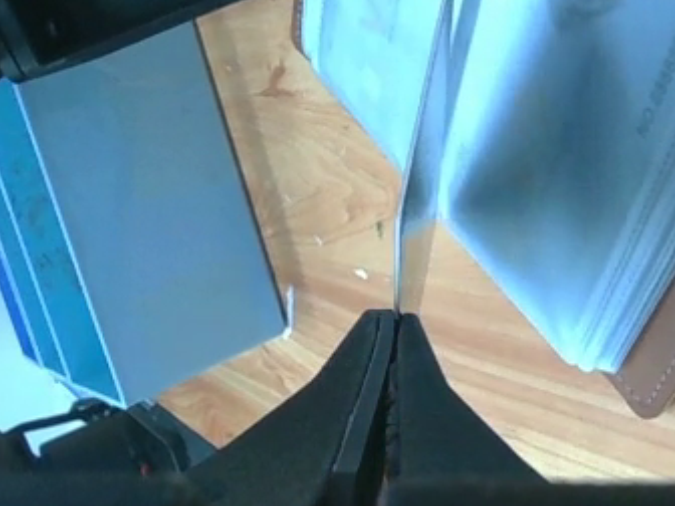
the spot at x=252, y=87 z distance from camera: 312 mm
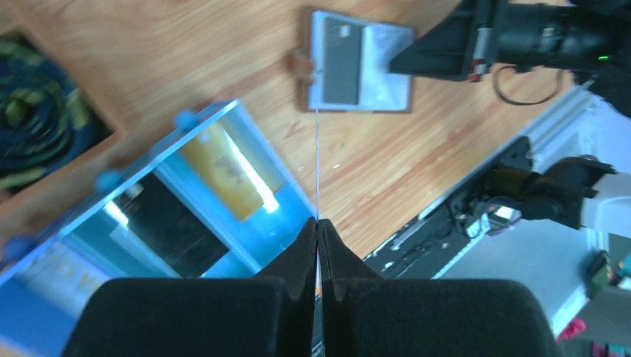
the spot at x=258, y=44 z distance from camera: 313 mm
